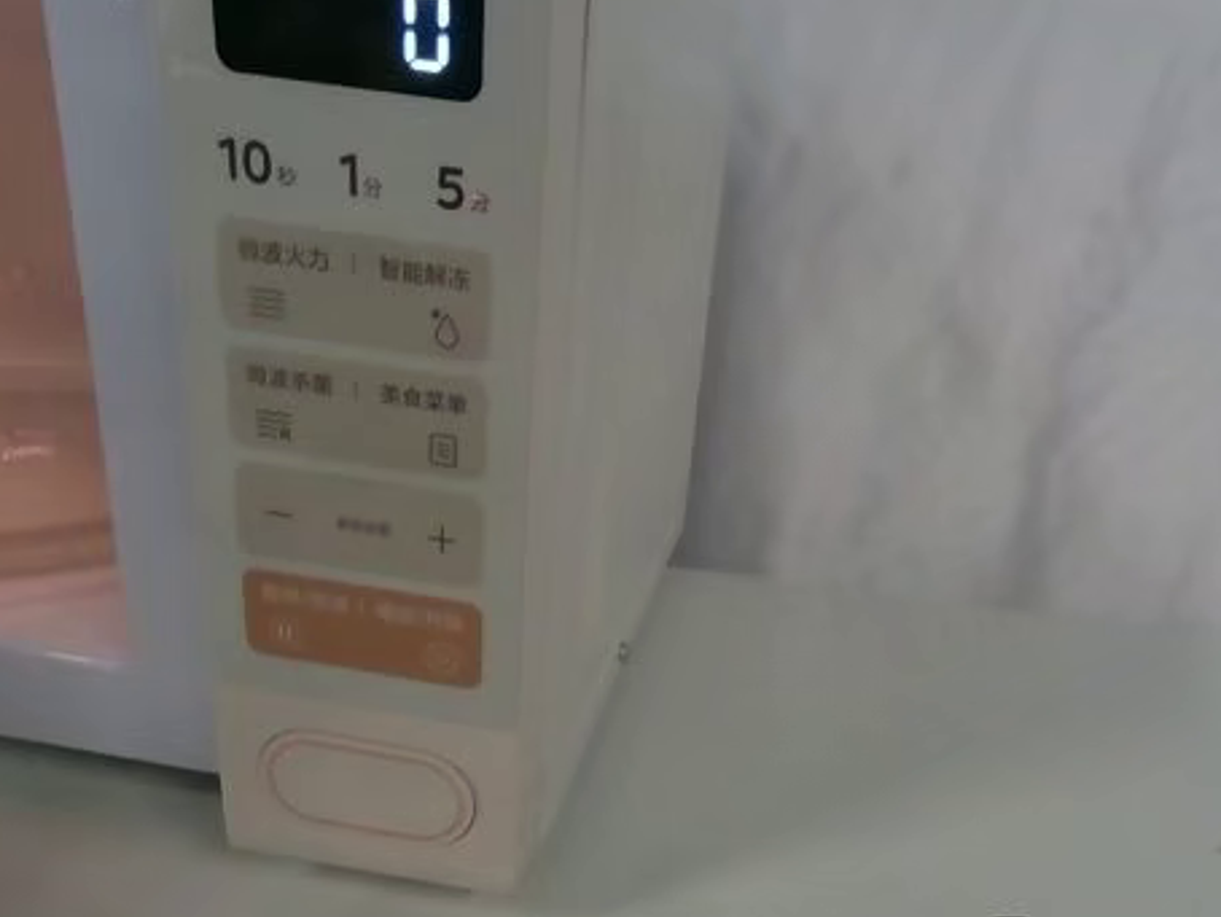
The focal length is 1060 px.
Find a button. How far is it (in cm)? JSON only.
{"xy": [372, 789], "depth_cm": 27.1}
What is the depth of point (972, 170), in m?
0.523
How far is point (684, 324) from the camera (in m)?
0.400
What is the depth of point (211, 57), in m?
0.202
